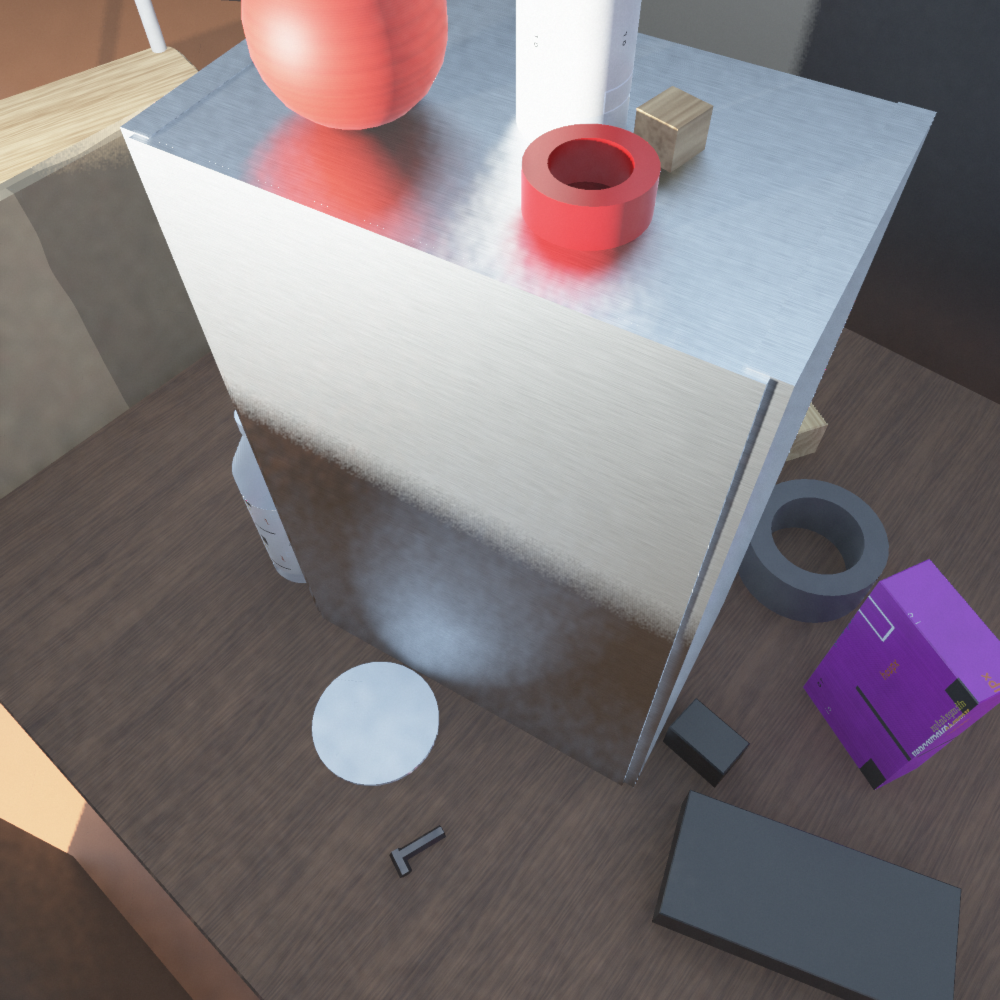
<question>What is the depth value of the hex key at (414, 849)?</question>
<answer>613 millimeters.</answer>
<question>What is the depth value of the block at (705, 742)?</question>
<answer>629 millimeters.</answer>
<question>What is the depth value of the box at (808, 906)?</question>
<answer>563 millimeters.</answer>
